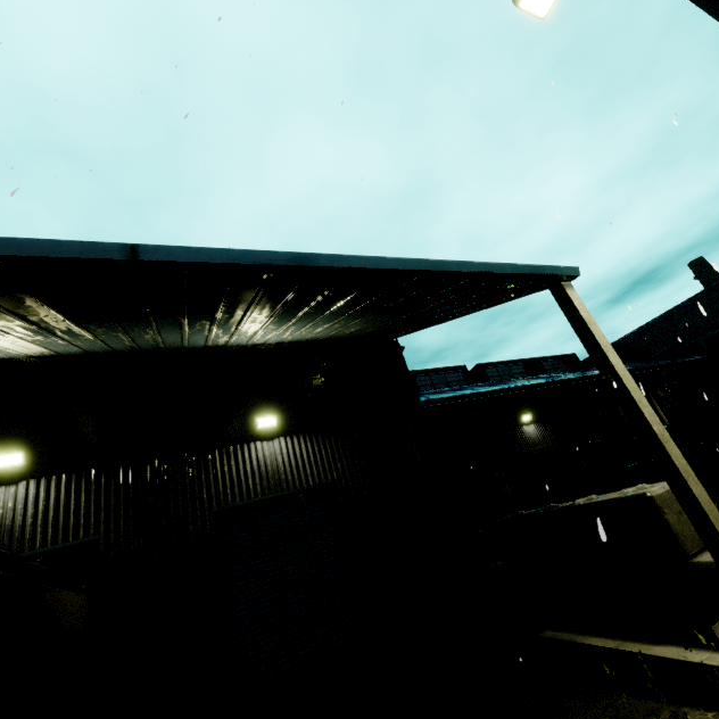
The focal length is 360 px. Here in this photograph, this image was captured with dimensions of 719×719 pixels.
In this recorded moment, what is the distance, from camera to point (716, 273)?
61.5m

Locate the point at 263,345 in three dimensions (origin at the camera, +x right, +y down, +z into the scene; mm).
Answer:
(-2586, -390, 9789)

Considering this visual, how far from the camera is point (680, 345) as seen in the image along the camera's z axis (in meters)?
25.0

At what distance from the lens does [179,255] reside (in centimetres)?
370

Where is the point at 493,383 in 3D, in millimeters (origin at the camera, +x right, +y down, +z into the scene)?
(6631, 1199, 18057)

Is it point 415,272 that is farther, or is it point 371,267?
point 415,272

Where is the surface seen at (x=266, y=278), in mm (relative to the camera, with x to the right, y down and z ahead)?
(-1092, -960, 4286)

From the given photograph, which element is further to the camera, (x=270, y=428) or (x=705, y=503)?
(x=270, y=428)

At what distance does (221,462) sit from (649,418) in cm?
835

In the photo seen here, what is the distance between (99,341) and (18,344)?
1.12 m

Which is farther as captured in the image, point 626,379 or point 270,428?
point 270,428

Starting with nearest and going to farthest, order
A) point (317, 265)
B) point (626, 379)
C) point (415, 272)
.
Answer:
point (317, 265), point (415, 272), point (626, 379)

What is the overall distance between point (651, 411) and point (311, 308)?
546 cm

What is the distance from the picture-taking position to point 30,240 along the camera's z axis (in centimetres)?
321

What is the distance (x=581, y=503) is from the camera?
6.81 meters

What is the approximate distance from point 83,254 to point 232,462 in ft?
20.9

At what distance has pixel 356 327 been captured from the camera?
8.61 m

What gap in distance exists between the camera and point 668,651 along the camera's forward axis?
16.7 feet

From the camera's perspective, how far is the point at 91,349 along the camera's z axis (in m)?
7.50

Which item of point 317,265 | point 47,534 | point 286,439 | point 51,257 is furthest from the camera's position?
point 286,439

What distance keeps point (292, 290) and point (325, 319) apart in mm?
2277

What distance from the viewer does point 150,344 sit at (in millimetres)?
7654

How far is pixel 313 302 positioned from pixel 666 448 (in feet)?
18.1
